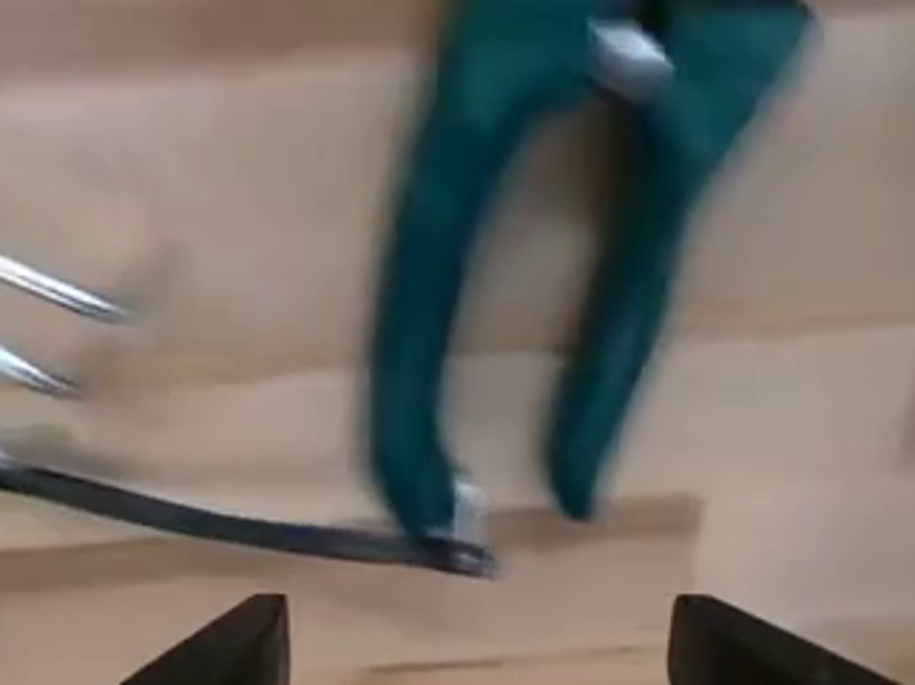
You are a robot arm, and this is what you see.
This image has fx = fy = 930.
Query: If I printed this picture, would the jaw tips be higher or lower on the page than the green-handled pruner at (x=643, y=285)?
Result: lower
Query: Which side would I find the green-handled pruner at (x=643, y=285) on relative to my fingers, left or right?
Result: right
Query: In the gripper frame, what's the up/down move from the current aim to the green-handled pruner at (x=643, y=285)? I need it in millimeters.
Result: up 32
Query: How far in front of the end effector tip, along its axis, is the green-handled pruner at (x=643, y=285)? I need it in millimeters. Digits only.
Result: 52
